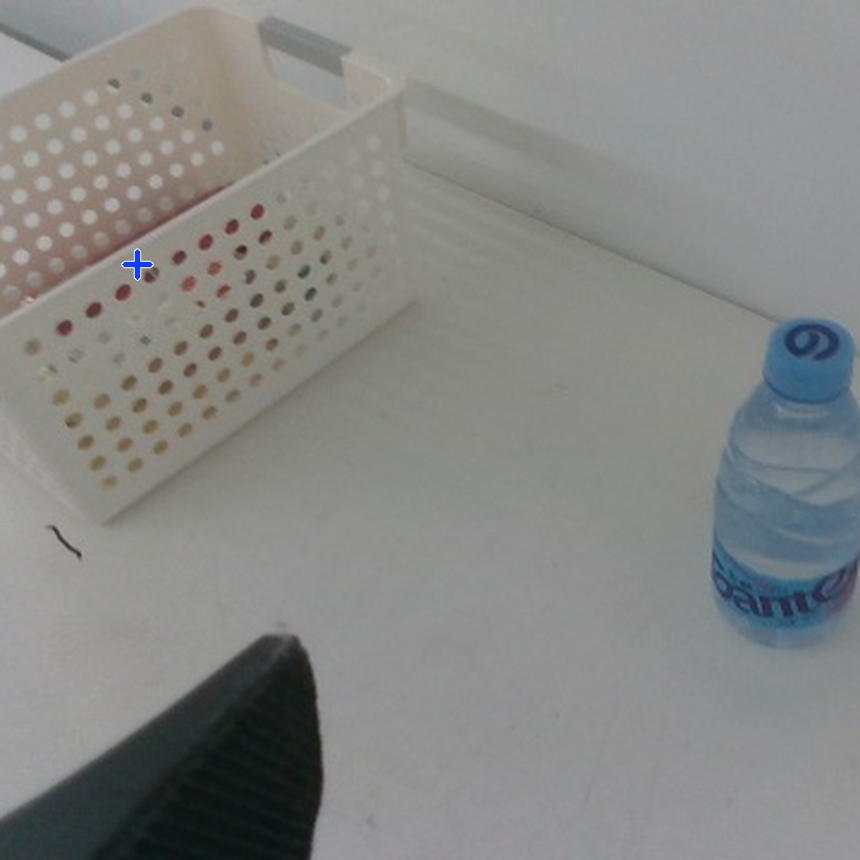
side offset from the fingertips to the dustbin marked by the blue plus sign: 21 cm left.
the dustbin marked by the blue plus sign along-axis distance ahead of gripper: 37 cm.
